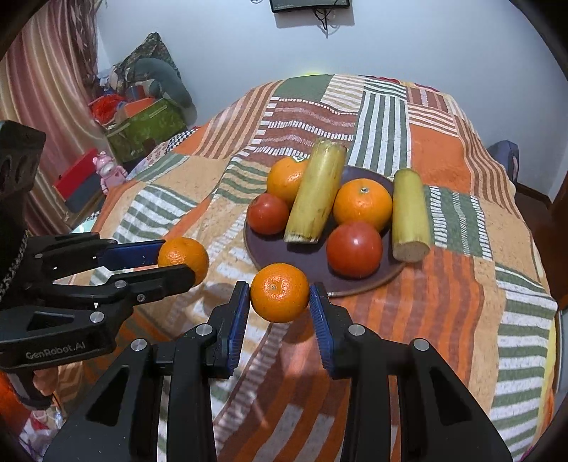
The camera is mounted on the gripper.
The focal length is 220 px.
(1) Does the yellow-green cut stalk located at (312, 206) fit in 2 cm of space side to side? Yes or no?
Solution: no
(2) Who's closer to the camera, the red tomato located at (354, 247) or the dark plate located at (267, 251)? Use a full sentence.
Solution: Of the red tomato located at (354, 247) and the dark plate located at (267, 251), the one in front from the camera's view is the red tomato.
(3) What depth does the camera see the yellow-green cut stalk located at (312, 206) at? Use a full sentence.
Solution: The camera is separated from the yellow-green cut stalk located at (312, 206) by 20.3 cm.
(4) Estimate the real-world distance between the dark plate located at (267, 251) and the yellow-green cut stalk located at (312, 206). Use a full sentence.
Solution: The dark plate located at (267, 251) and the yellow-green cut stalk located at (312, 206) are 6.7 cm apart.
